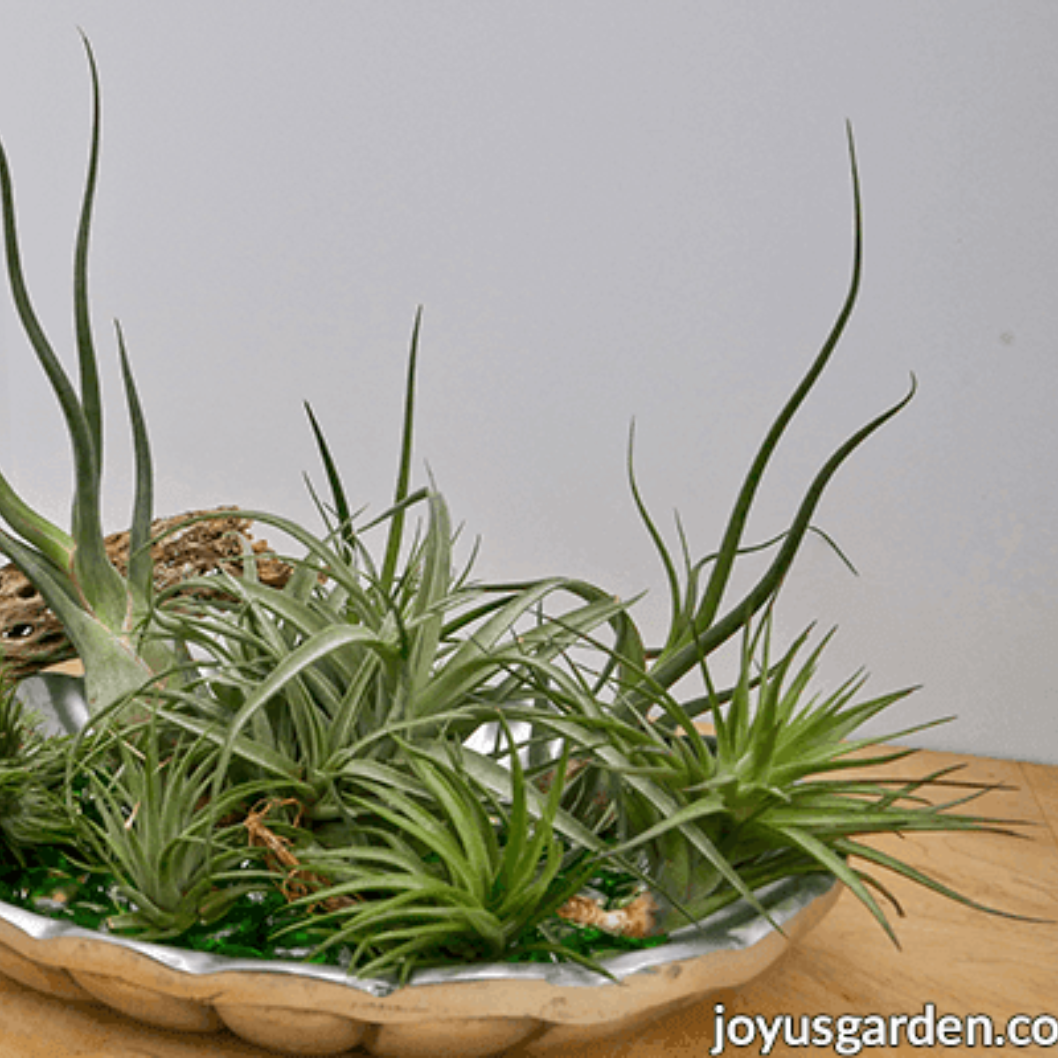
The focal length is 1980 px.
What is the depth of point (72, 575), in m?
0.812
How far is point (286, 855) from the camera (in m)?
0.638
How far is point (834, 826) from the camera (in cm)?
61.1
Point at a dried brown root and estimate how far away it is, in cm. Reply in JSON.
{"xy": [286, 855], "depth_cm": 63.8}
